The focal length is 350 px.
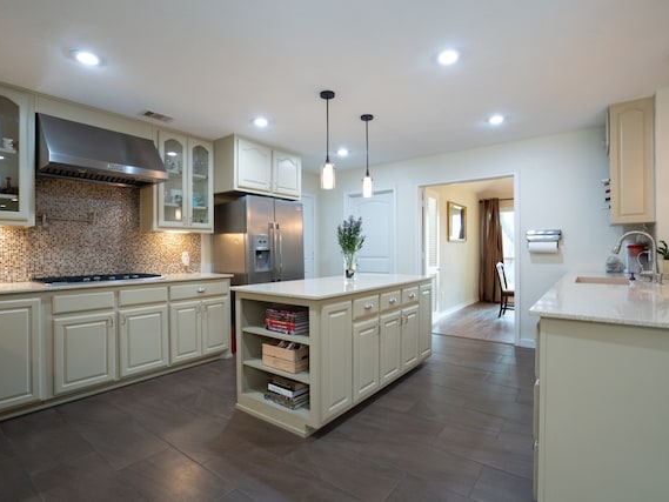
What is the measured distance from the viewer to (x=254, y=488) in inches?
68.0

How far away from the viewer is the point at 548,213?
13.2 feet

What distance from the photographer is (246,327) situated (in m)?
2.56

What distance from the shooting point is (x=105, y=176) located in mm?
3161

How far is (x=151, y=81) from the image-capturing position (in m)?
2.65

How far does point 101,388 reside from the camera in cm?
292

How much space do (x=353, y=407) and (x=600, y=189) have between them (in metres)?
3.45

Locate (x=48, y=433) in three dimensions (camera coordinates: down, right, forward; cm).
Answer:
(117, -184, 227)

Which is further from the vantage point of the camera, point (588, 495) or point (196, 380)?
point (196, 380)

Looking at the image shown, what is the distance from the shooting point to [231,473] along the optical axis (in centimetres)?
184

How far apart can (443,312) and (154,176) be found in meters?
4.89

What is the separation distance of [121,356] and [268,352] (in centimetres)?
145

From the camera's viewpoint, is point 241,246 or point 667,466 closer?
point 667,466

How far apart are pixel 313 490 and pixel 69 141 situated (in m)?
3.07

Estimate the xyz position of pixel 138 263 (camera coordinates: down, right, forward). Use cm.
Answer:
(13, -204, 366)

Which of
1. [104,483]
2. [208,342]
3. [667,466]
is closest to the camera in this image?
[667,466]

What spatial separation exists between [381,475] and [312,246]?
426cm

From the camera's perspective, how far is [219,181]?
4044 millimetres

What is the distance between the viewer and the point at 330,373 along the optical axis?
2.21 metres

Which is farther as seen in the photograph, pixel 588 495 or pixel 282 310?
pixel 282 310

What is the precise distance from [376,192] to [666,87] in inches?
128

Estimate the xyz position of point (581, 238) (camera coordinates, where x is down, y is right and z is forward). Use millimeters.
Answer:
(-142, 2690, 3862)

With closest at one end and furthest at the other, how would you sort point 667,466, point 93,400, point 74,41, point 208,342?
point 667,466
point 74,41
point 93,400
point 208,342
